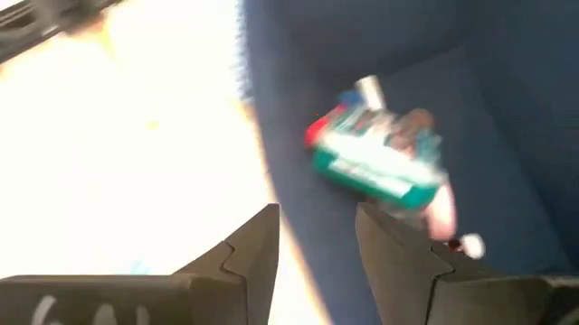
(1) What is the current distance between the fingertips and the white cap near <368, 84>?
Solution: About 0.37 m from the white cap near <368, 84>.
